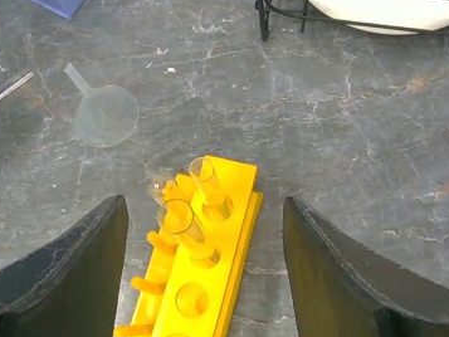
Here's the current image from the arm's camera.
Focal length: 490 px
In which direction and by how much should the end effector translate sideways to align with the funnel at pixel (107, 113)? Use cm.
Around 9.5cm left.
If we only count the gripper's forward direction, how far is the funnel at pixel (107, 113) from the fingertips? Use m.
The funnel at pixel (107, 113) is 0.246m ahead.
